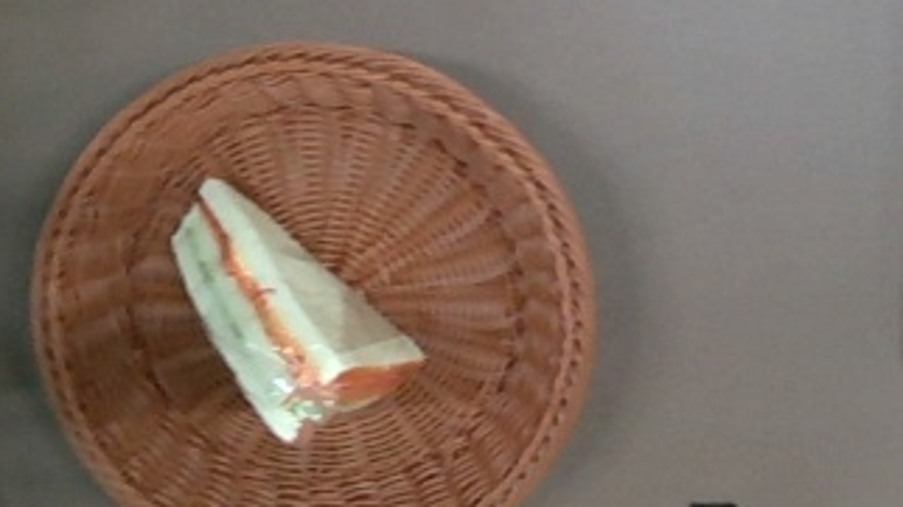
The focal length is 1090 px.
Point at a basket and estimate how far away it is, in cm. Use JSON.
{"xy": [385, 169], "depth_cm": 60.0}
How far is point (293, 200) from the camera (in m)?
0.603
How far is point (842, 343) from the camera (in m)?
0.632
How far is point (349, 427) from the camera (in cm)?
62.6
